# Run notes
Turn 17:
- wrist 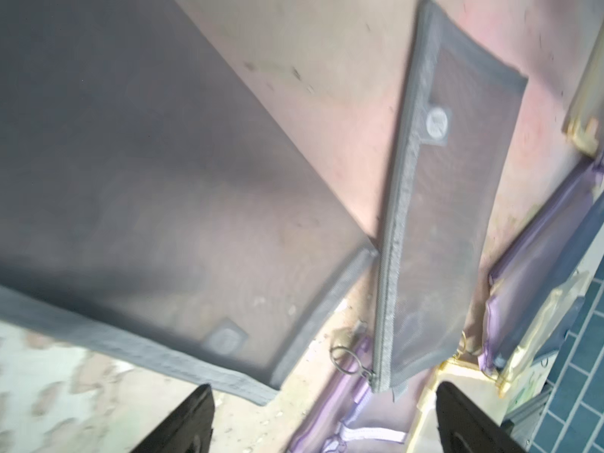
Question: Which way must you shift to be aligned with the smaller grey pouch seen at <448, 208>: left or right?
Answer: right

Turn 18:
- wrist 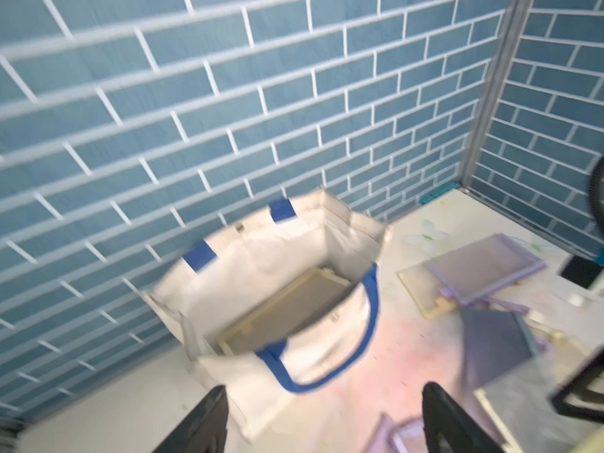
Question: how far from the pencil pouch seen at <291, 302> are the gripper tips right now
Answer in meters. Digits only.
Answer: 0.418

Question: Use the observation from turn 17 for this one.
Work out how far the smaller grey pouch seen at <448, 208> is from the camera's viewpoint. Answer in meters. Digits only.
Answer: 0.203

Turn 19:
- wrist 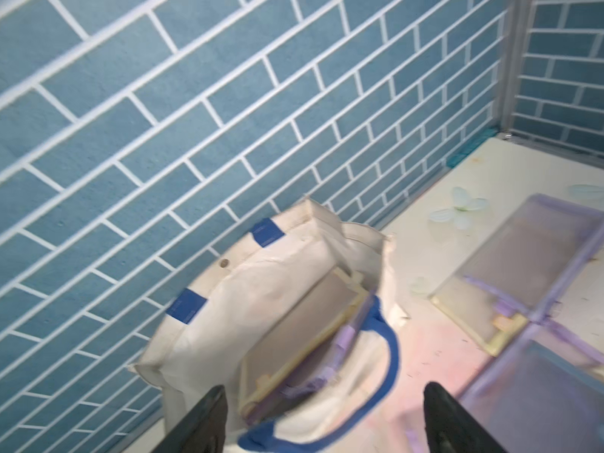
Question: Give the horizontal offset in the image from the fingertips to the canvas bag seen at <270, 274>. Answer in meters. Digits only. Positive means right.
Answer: -0.090

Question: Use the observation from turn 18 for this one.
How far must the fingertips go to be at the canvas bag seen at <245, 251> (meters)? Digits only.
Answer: 0.373

